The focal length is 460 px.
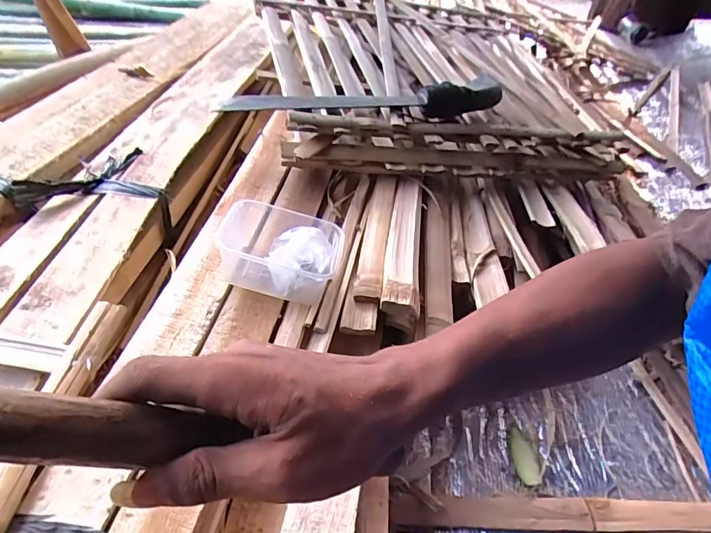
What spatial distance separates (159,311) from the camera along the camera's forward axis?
387mm

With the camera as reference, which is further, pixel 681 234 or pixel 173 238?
pixel 173 238

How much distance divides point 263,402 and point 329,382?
0.030 m

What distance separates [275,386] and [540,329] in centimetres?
15.1

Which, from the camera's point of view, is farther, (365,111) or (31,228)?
(365,111)

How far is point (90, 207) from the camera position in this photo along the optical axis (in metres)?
0.453

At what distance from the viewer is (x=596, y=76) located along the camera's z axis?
45.66 inches

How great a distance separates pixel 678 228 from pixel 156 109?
613 millimetres

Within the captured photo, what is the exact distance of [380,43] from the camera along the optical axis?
0.734 meters

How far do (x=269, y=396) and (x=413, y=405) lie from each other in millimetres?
68

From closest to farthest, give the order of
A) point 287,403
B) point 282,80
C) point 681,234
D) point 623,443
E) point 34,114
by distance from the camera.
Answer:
1. point 287,403
2. point 681,234
3. point 623,443
4. point 34,114
5. point 282,80

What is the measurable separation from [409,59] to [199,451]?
0.689 m

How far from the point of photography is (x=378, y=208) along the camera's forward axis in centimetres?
52.5

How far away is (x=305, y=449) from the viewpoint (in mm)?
183

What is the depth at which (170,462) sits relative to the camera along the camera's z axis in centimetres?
18.4

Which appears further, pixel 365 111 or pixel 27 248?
pixel 365 111

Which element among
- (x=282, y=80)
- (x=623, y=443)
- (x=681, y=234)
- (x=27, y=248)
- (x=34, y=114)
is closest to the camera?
(x=681, y=234)

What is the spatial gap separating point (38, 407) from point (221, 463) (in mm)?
68

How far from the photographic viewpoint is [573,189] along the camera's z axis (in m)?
0.685

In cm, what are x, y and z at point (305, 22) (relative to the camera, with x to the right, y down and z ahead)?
(-8.1, -39.4, 74.7)

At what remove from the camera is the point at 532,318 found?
10.20 inches

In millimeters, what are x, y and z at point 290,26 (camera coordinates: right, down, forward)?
(-103, -382, 736)

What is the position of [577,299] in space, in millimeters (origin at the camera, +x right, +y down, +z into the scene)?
(130, 20, 272)
